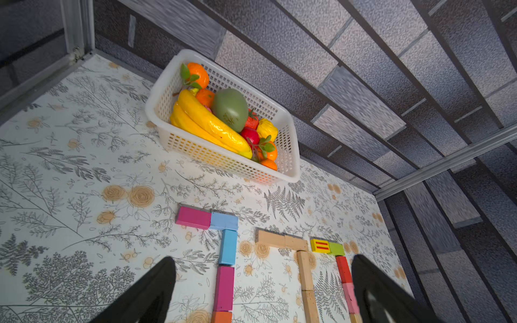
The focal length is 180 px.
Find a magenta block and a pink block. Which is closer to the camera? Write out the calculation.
Magenta block: pixel (347, 285), depth ~ 46.8 cm
Pink block: pixel (192, 218), depth ~ 34.1 cm
Comparison: 34.1 < 46.8
Answer: pink block
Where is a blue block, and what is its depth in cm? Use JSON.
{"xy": [229, 241], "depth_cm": 35.8}
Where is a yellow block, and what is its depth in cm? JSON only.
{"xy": [320, 247], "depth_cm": 48.3}
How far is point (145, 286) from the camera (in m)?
0.072
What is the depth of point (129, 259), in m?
0.273
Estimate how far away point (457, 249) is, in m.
0.632
